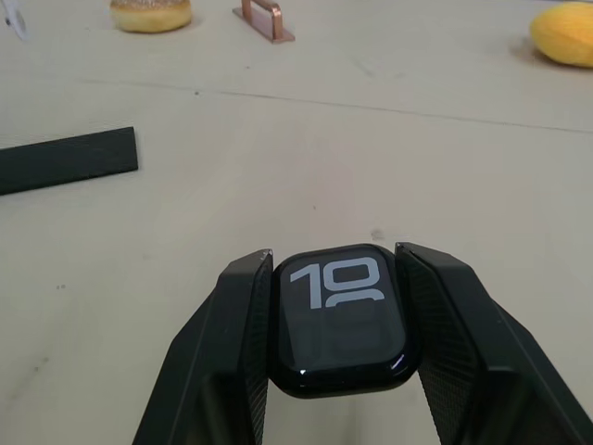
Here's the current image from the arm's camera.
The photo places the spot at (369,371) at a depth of 0.07 m.
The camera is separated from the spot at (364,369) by 0.07 m.
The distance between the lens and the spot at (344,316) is 0.08 m.
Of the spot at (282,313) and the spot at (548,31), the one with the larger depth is the spot at (548,31).
